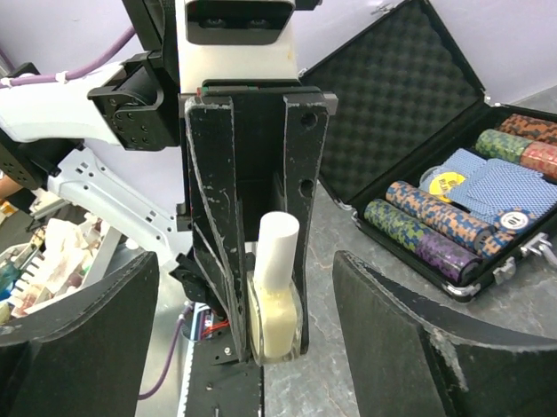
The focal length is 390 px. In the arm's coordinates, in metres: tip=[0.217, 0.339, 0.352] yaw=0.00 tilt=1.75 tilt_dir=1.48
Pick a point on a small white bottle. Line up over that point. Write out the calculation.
Small white bottle: at (272, 290)
Spot straight below the gripper: (267, 286)
Offset right in the image ≈ 0.000 m
Offset up in the image ≈ 0.000 m
Image right, in the arm's axes = (cos(yaw), sin(yaw)) = (cos(0.00), sin(0.00)) = (1.000, 0.000)
Image up, in the arm's axes = (-sin(yaw), cos(yaw)) = (0.000, 1.000)
Move = offset right * image right + offset up * image up = 0.000 * (1.000, 0.000) + 0.000 * (0.000, 1.000) = (0.000, 0.000) m
Target = tip + move = (0.217, 0.339) + (0.000, 0.000) = (0.217, 0.339) m
Distance to move = sqrt(0.000^2 + 0.000^2) = 0.000 m
Lined up before moving (within 0.02 m)? 0.000 < 0.02, so yes
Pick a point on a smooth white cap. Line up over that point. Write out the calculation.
Smooth white cap: at (279, 224)
Spot straight below the gripper: (267, 286)
Offset right in the image ≈ 0.015 m
Offset up in the image ≈ 0.010 m
Image right, in the arm's axes = (cos(yaw), sin(yaw)) = (cos(0.00), sin(0.00)) = (1.000, 0.000)
Image up, in the arm's axes = (-sin(yaw), cos(yaw)) = (0.000, 1.000)
Move = offset right * image right + offset up * image up = 0.015 * (1.000, 0.000) + 0.010 * (0.000, 1.000) = (0.015, 0.010) m
Target = tip + move = (0.217, 0.339) + (0.015, 0.010) = (0.232, 0.349) m
Distance to move = sqrt(0.015^2 + 0.010^2) = 0.018 m
Lined up before moving (within 0.02 m)? 0.018 < 0.02, so yes
